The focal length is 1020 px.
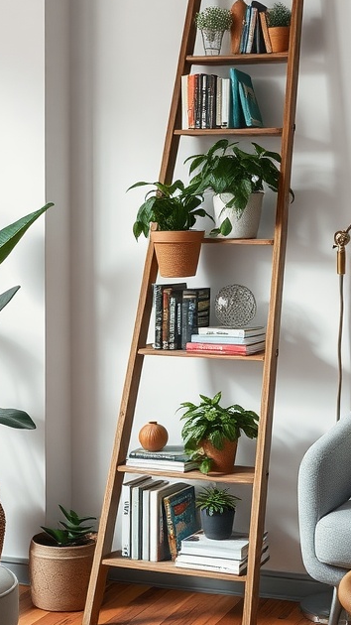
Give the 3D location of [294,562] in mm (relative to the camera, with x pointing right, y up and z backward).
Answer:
(410, -857, -3523)

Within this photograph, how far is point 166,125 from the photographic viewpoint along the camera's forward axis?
3.63 m

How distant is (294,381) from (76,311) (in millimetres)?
879

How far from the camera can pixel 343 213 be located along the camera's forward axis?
3399 mm

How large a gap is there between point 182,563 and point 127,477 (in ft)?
1.54

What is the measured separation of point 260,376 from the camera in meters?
3.55

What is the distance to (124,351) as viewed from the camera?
375cm

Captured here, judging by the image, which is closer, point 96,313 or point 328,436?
point 328,436

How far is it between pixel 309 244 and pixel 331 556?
1124mm

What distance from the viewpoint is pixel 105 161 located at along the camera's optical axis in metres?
3.74

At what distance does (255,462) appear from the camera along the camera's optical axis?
10.9ft

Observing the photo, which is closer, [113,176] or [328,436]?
[328,436]

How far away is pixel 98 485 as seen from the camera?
3806 millimetres

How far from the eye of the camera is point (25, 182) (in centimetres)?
367

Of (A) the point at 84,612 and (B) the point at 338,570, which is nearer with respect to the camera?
(B) the point at 338,570

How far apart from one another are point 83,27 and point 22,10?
0.78 feet

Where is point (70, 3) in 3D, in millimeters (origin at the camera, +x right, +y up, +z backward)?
(-390, 1150, -3754)

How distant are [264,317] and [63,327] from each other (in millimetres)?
765

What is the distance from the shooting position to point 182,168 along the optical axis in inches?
142

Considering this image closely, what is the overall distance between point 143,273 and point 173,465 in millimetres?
688

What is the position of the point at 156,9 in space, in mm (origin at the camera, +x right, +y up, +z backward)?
(-70, 1089, -3617)
